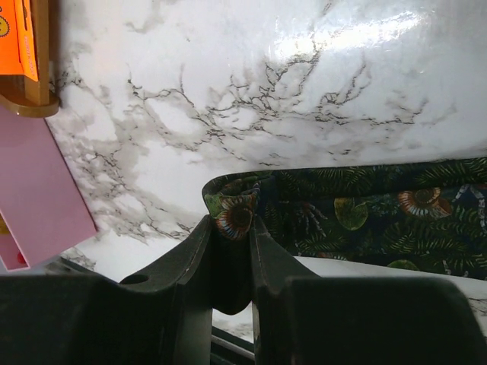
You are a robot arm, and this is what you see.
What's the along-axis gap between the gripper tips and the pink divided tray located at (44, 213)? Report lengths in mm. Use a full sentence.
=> The remaining forward travel before the fingers are even with the pink divided tray is 85mm.
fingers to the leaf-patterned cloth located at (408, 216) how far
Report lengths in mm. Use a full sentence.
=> The Euclidean distance from the gripper fingertips to the leaf-patterned cloth located at (408, 216) is 86mm.
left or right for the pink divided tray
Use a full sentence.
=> Measured against the claw, the pink divided tray lies left.
